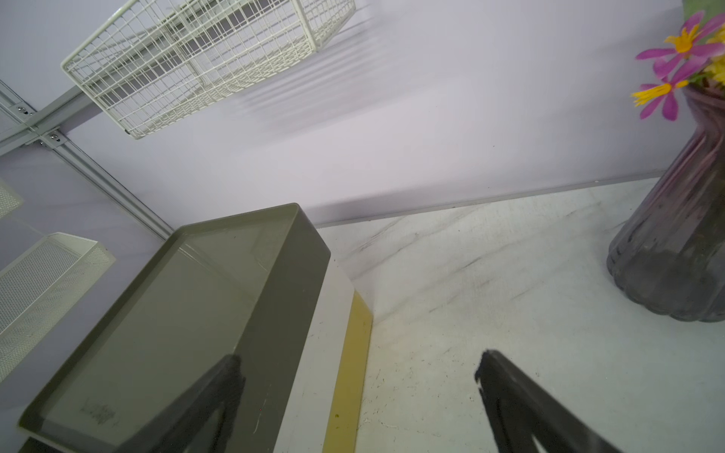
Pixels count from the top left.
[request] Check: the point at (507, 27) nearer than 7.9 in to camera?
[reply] no
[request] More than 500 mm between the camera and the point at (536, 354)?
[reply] no
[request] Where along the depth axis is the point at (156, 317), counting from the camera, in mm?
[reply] 232 mm
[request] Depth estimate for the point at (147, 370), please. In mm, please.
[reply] 192 mm
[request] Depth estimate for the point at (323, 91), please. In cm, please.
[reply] 40.0 cm
